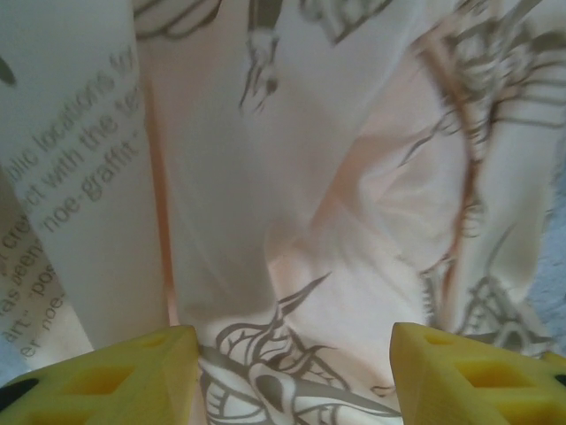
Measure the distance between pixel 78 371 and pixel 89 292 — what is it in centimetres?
2.8

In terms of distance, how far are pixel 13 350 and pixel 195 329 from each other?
62mm

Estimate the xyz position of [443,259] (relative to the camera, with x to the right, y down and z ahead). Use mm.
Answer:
(71, 21, 157)

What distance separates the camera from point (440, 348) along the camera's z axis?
0.242 feet

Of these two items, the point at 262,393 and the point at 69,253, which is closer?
the point at 69,253

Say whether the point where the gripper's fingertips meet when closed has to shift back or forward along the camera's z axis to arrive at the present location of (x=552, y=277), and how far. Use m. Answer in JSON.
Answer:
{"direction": "forward", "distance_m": 0.158}

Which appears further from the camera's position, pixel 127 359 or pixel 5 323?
pixel 5 323

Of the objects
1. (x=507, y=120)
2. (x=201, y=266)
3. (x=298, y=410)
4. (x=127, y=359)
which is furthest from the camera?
(x=507, y=120)

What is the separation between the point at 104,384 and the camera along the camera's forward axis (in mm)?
72

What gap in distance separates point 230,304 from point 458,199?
4.32 inches

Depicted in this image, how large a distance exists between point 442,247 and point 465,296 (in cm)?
2.9

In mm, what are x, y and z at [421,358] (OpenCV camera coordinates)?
(28, 31, 73)

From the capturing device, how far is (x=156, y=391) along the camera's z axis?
6.9 centimetres

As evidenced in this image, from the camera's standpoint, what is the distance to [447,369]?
65mm

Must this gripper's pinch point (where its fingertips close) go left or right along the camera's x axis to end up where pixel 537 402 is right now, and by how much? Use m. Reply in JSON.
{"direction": "right", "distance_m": 0.040}

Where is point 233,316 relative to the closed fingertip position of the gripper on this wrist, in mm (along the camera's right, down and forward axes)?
(-17, -4, 11)

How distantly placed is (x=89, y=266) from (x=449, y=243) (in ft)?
0.47

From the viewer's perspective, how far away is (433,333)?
8.2cm

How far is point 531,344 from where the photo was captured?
0.578 feet

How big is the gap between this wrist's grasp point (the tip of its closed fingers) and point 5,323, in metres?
0.09

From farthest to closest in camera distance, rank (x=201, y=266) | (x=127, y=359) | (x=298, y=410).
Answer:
(x=298, y=410) > (x=201, y=266) > (x=127, y=359)

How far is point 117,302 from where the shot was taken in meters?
0.09

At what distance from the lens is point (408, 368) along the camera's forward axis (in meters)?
0.08

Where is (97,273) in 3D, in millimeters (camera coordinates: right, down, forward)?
(-50, 16, 91)

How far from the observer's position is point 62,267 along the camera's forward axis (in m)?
0.09

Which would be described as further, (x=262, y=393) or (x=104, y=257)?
(x=262, y=393)

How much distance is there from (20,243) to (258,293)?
0.226 feet
